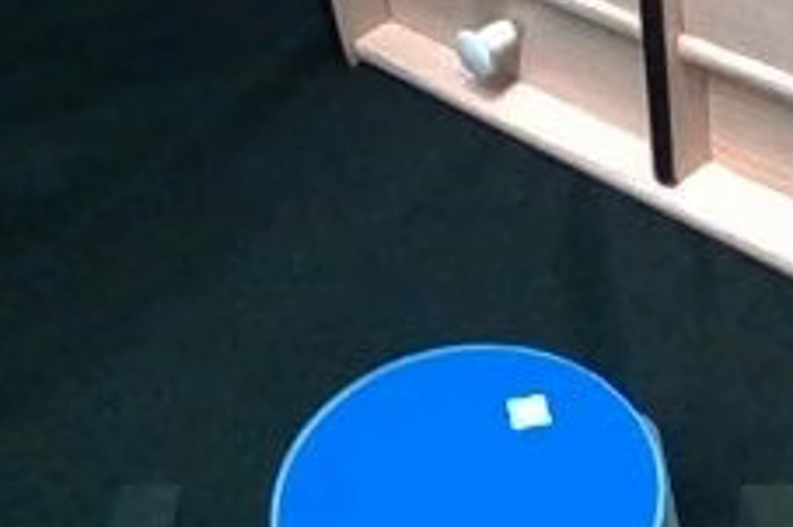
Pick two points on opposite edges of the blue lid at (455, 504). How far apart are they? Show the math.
True size ≈ 5.3 cm
Endpoints: (274, 504), (665, 504)
Size in the image = 665 − 274 = 391 px
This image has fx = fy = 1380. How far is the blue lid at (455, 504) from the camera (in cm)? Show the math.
Distance = focal length × true size / size in the image = 1380 × 5.3 / 391 = 18.7 cm
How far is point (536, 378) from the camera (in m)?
0.20
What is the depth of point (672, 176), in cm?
30.6
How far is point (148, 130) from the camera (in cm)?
37.3
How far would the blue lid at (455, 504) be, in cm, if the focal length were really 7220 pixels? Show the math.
Distance = focal length × true size / size in the image = 7220 × 5.3 / 391 = 97.9 cm
